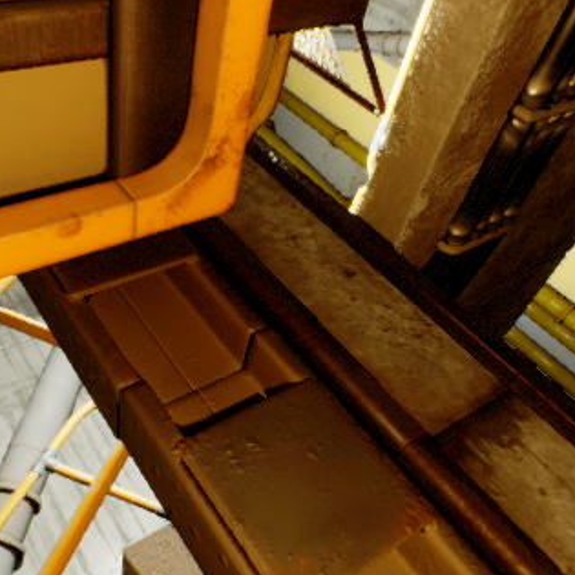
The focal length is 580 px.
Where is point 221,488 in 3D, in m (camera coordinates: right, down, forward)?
(-0.16, 0.47, 1.31)

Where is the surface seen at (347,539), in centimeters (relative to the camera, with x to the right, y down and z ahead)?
(13, 57, 130)

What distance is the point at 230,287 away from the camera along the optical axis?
72.2 inches

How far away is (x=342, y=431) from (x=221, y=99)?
2.80 feet

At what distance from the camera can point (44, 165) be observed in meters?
1.46

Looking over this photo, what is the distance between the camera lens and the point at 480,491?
4.97ft

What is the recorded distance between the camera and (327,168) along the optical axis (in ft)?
36.0

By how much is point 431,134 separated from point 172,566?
1.73 m

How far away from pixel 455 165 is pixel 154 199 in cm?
130

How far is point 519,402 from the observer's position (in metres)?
1.86

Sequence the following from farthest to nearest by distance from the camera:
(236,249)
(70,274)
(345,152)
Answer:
(345,152)
(236,249)
(70,274)

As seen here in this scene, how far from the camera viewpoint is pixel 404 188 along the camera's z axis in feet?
7.29

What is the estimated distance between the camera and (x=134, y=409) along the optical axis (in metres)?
1.44

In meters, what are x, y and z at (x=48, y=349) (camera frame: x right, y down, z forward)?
(-3.67, 0.95, 8.48)

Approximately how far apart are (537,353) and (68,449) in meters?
6.77

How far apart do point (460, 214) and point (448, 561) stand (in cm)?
148

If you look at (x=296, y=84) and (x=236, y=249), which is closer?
(x=236, y=249)

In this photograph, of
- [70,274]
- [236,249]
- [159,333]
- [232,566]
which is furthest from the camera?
[236,249]

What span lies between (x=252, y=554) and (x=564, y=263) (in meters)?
7.86

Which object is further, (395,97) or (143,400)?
(395,97)

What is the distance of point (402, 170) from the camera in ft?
7.24

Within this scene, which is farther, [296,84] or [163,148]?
[296,84]

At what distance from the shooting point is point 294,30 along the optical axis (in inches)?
57.4
